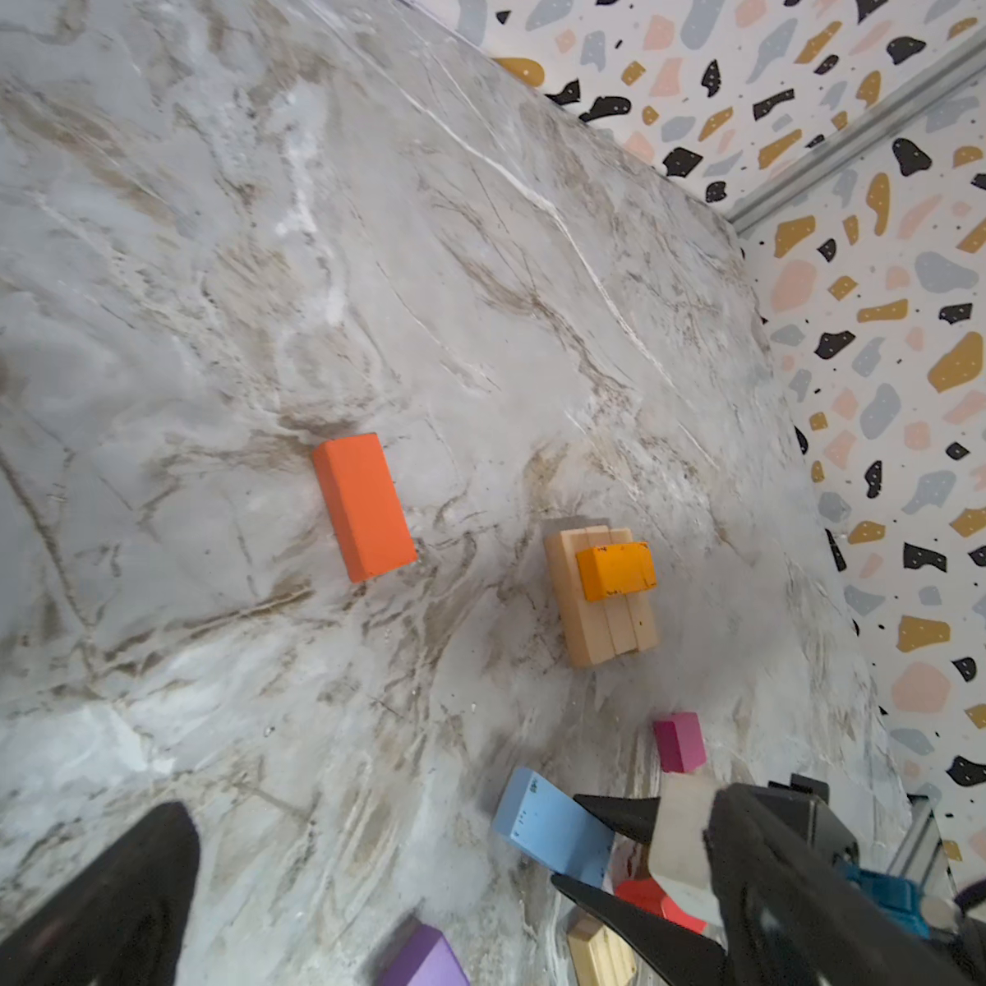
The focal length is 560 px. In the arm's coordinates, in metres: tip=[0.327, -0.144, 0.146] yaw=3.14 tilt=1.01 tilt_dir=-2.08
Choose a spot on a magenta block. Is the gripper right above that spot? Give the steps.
Magenta block: pixel (679, 740)
Where the gripper would land: (209, 794)
Gap right in the image ≈ 0.282 m
Gap up in the image ≈ 0.016 m
Image right, in the arm's axes = (cos(yaw), sin(yaw)) = (cos(3.14), sin(3.14)) = (-1.000, 0.002)
Image up, in the arm's axes = (-sin(yaw), cos(yaw)) = (-0.002, -1.000)
Move = gap right * image right + gap up * image up = 0.282 * (-1.000, 0.002) + 0.016 * (-0.002, -1.000) = (-0.282, -0.015) m
New position = tip + move = (0.327, -0.144) + (-0.282, -0.015) = (0.045, -0.159) m
Distance to move = sqrt((-0.282)^2 + (-0.015)^2) = 0.282 m
Lined up (within 0.02 m)? 0.282 >= 0.02, so no
